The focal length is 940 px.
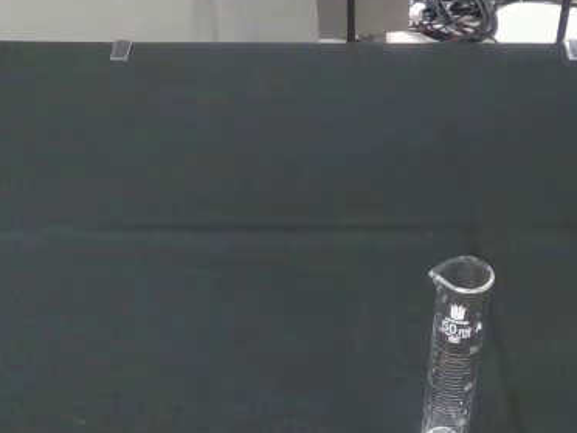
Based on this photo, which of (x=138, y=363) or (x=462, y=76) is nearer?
(x=138, y=363)

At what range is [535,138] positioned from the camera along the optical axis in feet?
3.01

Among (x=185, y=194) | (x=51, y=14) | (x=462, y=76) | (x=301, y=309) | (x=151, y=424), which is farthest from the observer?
(x=51, y=14)

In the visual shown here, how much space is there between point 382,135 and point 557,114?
184 mm

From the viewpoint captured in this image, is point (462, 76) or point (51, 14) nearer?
point (462, 76)

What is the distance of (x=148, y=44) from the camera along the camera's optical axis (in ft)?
3.51

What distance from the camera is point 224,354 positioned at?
691 mm

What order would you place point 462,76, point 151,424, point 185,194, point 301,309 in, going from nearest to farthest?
1. point 151,424
2. point 301,309
3. point 185,194
4. point 462,76

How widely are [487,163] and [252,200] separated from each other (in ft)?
0.74

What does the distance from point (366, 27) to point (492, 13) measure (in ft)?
1.44

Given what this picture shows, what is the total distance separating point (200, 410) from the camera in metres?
0.65

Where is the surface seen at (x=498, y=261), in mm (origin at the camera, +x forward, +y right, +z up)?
(773, 173, -37)

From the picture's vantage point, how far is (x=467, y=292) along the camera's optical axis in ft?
1.47

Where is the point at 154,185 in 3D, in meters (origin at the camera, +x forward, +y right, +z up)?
(0.861, -0.120, 0.028)

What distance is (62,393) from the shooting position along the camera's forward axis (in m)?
0.66

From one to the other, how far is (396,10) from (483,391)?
187.7 centimetres

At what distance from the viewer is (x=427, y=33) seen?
8.767ft

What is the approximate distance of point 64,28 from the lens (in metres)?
2.10

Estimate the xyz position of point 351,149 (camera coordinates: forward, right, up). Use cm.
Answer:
(90.5, 6.0, 6.4)

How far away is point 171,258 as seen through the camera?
0.78 metres

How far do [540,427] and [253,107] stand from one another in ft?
1.53

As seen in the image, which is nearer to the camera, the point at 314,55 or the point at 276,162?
the point at 276,162

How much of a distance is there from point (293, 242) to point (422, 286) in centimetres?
11.7
